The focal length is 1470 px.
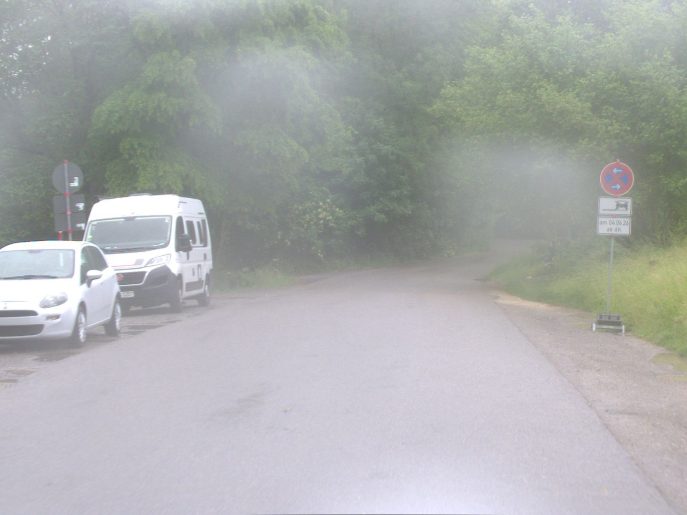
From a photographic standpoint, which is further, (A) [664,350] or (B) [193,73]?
(B) [193,73]

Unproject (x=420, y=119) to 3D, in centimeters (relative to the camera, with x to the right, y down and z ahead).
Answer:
(379, -678, 7283)

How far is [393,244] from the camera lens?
6906cm

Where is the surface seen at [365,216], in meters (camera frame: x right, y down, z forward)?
(0.97, -1.80, 64.55)

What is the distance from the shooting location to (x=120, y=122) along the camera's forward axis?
150ft

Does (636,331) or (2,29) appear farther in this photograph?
(2,29)

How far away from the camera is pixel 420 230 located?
68812 mm

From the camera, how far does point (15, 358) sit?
1762cm

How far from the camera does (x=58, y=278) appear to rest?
20108 mm

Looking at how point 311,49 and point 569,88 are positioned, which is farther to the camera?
point 311,49

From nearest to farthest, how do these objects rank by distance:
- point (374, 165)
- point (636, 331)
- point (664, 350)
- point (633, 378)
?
point (633, 378), point (664, 350), point (636, 331), point (374, 165)

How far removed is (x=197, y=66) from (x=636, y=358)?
28.6 meters

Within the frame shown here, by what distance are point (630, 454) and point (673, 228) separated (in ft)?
108

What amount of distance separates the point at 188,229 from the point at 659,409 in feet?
58.9

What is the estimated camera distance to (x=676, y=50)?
39336mm

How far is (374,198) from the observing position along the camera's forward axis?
66.4 m

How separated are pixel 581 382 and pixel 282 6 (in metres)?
34.1

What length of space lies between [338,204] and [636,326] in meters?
39.0

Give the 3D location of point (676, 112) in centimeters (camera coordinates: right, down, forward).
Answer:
(845, -367, 3729)

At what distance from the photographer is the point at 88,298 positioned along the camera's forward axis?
20067 millimetres

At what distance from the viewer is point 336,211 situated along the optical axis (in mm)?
63789

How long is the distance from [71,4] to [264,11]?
782 centimetres

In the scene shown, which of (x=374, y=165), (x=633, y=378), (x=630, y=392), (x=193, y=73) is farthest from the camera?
(x=374, y=165)
